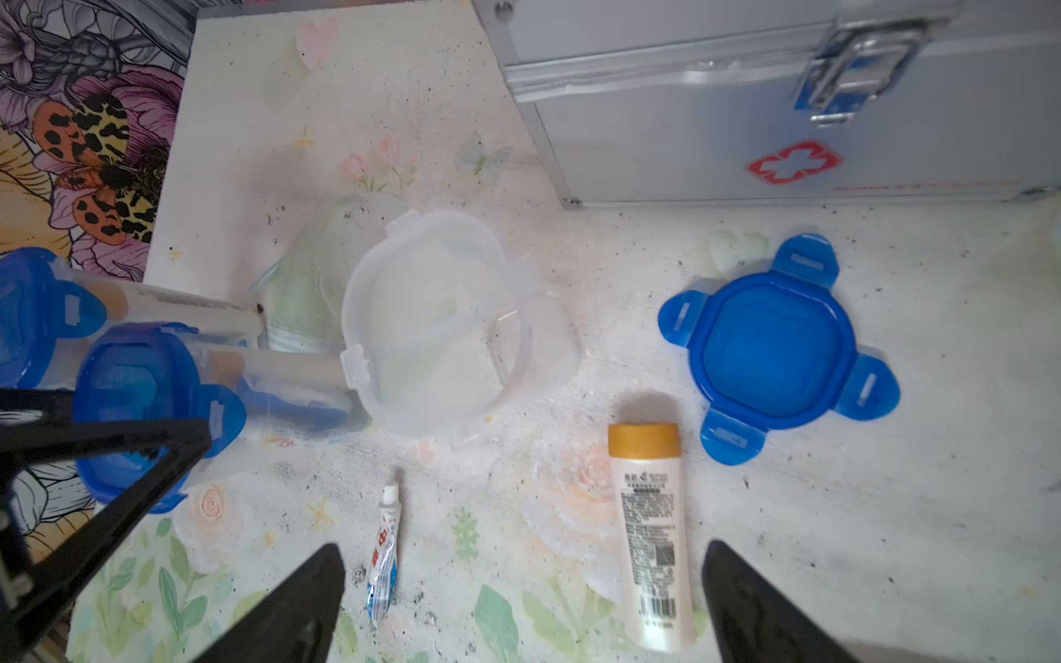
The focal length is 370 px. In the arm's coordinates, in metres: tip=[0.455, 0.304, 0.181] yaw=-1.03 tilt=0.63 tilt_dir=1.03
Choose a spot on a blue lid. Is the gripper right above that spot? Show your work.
Blue lid: pixel (779, 367)
Where the gripper would land: (603, 445)
Error right in the image ≈ 0.103 m
Error up in the image ≈ 0.050 m
Image right, in the arm's axes = (cos(yaw), sin(yaw)) = (cos(-1.03), sin(-1.03)) = (0.515, -0.857)
Image up, in the arm's axes = (-sin(yaw), cos(yaw)) = (0.857, 0.515)
Move = error right * image right + error up * image up = 0.103 * (0.515, -0.857) + 0.050 * (0.857, 0.515) = (0.096, -0.063) m
Target = tip + move = (0.455, 0.304) + (0.096, -0.063) = (0.551, 0.241) m
Length of the move = sqrt(0.096^2 + (-0.063)^2) = 0.115 m
Lined up (within 0.02 m)? 0.115 >= 0.02, so no
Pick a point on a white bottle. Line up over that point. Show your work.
White bottle: pixel (642, 447)
Where the gripper would land: (603, 445)
Error right in the image ≈ 0.026 m
Error up in the image ≈ 0.004 m
Image right, in the arm's axes = (cos(yaw), sin(yaw)) = (cos(-1.03), sin(-1.03)) = (0.515, -0.857)
Image up, in the arm's axes = (-sin(yaw), cos(yaw)) = (0.857, 0.515)
Move = error right * image right + error up * image up = 0.026 * (0.515, -0.857) + 0.004 * (0.857, 0.515) = (0.017, -0.020) m
Target = tip + move = (0.455, 0.304) + (0.017, -0.020) = (0.472, 0.284) m
Length of the move = sqrt(0.017^2 + (-0.020)^2) = 0.026 m
Already lined up (within 0.02 m)? 0.026 >= 0.02, so no
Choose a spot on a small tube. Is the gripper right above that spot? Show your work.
Small tube: pixel (384, 556)
Where the gripper would land: (603, 445)
Error right in the image ≈ -0.163 m
Error up in the image ≈ -0.084 m
Image right, in the arm's axes = (cos(yaw), sin(yaw)) = (cos(-1.03), sin(-1.03)) = (0.515, -0.857)
Image up, in the arm's axes = (-sin(yaw), cos(yaw)) = (0.857, 0.515)
Move = error right * image right + error up * image up = -0.163 * (0.515, -0.857) + (-0.084) * (0.857, 0.515) = (-0.156, 0.096) m
Target = tip + move = (0.455, 0.304) + (-0.156, 0.096) = (0.299, 0.400) m
Length of the move = sqrt((-0.156)^2 + 0.096^2) = 0.183 m
Lined up (within 0.02 m)? 0.183 >= 0.02, so no
